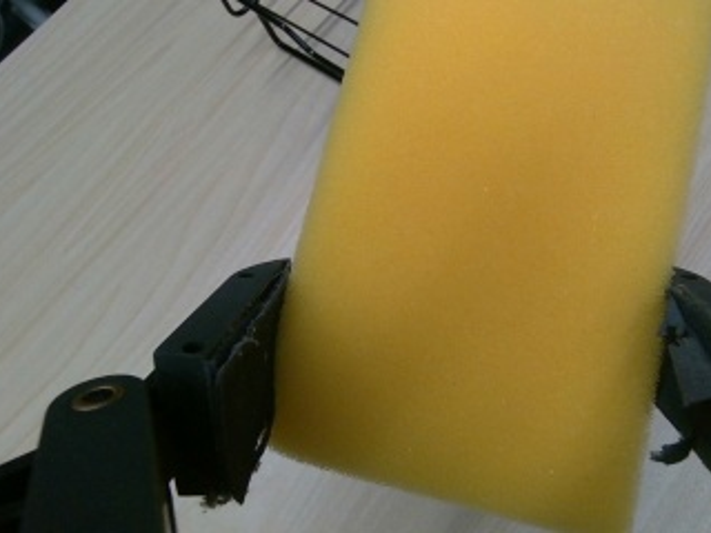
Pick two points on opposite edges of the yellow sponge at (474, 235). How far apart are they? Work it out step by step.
True size ≈ 6.6 cm
Endpoints: (309, 207), (670, 270)
Size in the image = √((670 - 309)² + (270 - 207)²) = 366 px
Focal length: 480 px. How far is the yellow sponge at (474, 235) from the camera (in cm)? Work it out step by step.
Depth = focal length · true size / size in the image = 480 · 6.6 / 366 = 8.7 cm
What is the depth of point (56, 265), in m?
0.277
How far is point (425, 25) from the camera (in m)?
0.087
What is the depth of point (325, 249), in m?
0.087
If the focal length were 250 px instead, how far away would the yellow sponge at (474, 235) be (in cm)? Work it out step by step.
Depth = focal length · true size / size in the image = 250 · 6.6 / 366 = 4.5 cm
